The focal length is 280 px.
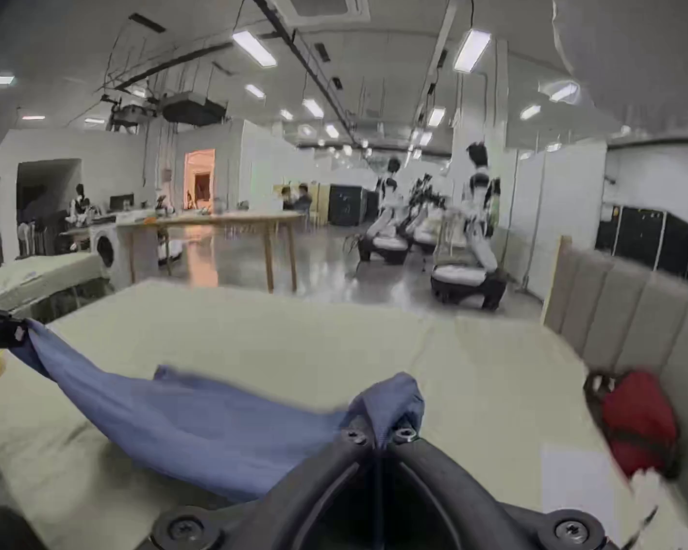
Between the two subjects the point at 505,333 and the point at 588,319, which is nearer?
the point at 588,319

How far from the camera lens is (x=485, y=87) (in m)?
4.52

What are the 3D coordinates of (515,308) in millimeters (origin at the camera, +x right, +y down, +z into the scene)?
(1691, 305, 2354)

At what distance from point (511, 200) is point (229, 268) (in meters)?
4.09

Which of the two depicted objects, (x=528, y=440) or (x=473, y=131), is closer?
(x=528, y=440)

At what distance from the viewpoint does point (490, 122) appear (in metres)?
4.70

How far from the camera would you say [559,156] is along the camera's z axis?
86.27 inches

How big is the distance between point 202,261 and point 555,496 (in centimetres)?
457.2

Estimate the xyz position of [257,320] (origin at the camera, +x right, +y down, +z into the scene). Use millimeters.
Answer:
(-298, 151, 913)

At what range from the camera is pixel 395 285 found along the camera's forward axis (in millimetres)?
2987

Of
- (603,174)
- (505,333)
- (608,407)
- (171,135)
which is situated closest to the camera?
(608,407)

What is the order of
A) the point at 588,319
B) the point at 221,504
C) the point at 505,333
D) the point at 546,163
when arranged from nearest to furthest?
the point at 221,504, the point at 588,319, the point at 505,333, the point at 546,163

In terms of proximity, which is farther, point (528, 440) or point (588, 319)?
point (588, 319)

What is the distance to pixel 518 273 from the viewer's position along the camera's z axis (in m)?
3.06

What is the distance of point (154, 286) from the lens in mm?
1234

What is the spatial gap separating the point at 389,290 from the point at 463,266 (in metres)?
0.79

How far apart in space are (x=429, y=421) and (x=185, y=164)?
28.497 feet

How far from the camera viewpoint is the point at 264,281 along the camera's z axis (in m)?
3.07

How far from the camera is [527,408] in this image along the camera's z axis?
0.46m

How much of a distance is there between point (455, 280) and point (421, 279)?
86.4 centimetres

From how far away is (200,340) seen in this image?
74.7cm

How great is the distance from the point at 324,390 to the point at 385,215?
352.7cm

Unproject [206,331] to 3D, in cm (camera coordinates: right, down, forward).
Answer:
(-44.5, 16.9, 81.1)
